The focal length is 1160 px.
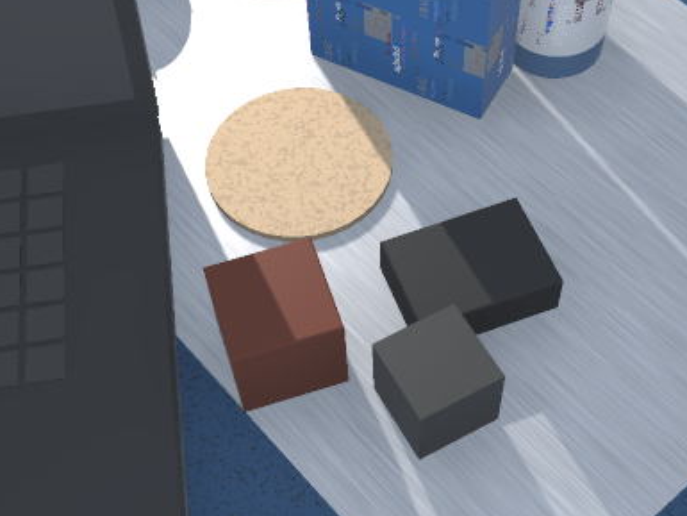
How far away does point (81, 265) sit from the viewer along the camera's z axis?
493 mm

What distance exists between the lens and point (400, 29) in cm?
52.2

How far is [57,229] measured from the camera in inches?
19.85

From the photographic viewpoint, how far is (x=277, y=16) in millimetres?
586

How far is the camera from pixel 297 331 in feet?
1.423
